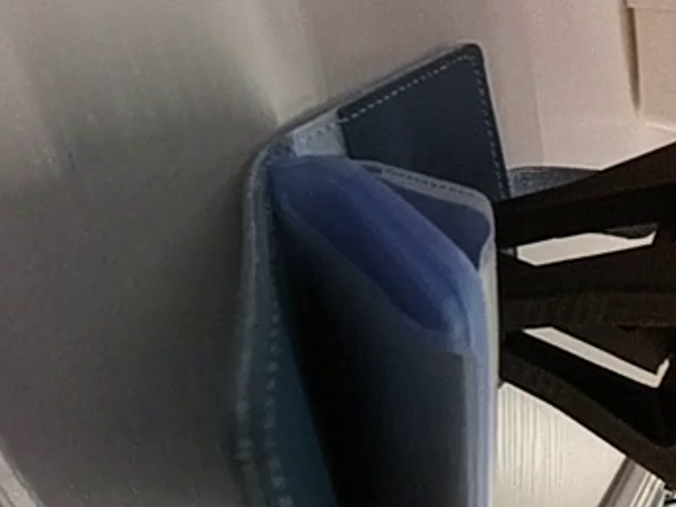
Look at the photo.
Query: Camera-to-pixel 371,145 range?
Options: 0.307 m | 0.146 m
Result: 0.146 m
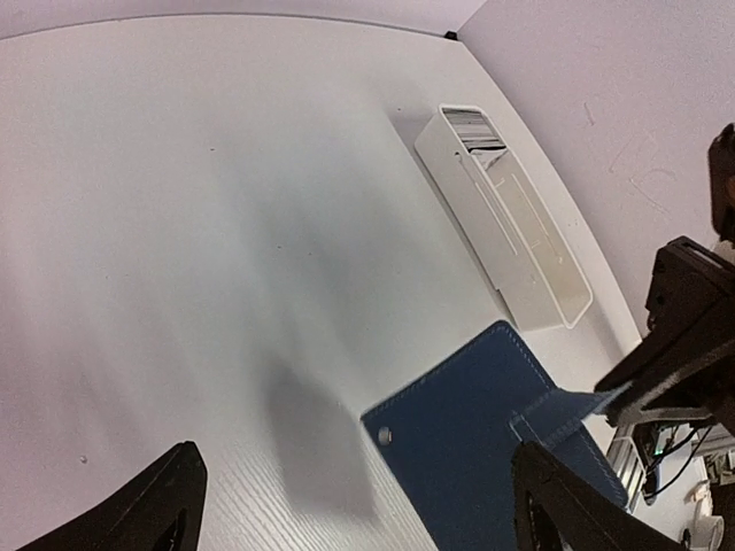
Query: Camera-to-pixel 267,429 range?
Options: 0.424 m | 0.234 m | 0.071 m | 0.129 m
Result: 0.234 m
